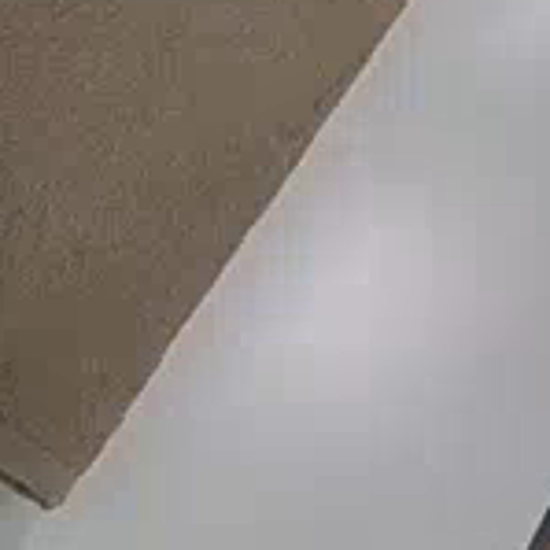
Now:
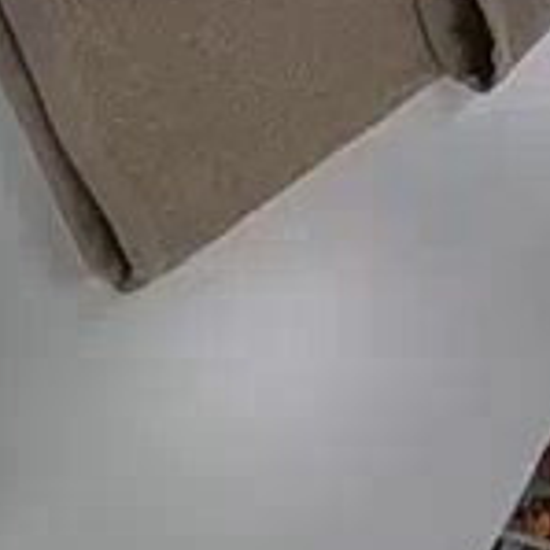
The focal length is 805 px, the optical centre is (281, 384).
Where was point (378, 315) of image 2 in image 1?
[417, 246]
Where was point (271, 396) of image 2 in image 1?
[316, 333]
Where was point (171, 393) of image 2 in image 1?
[217, 338]
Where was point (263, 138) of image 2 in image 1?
[276, 91]
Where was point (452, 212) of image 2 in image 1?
[486, 136]
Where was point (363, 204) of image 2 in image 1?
[389, 141]
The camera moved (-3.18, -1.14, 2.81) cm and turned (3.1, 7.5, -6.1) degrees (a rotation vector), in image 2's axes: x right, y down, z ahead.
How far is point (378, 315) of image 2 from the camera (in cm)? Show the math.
Match in image 1: (417, 246)
Lens distortion: small
Without the rotation = (417, 246) rotated by (-3.1, -7.5, 6.1) degrees = (321, 301)
Disparity in x = 321 - 378 = -57 px
Pixels from centre = 321 - 281 = 40 px
Depth = (focal length · move right - pixels from centre · move ahead) / disparity = (805 · (-3.18) - 40 · 2.81) / (-57) = (-2559.9 - 112.4) / (-57) = -2672.3 / (-57) = 46.9 cm
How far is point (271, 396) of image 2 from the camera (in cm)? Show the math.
Match in image 1: (316, 333)
Lens distortion: small
Without the rotation = (316, 333) rotated by (-3.1, -7.5, 6.1) degrees = (214, 375)
Disparity in x = 214 - 271 = -57 px
Pixels from centre = 214 - 281 = -67 px
Depth = (focal length · move right - pixels from centre · move ahead) / disparity = (805 · (-3.18) - (-67) · 2.81) / (-57) = (-2559.9 - (-188.27)) / (-57) = -2371.63 / (-57) = 41.6 cm
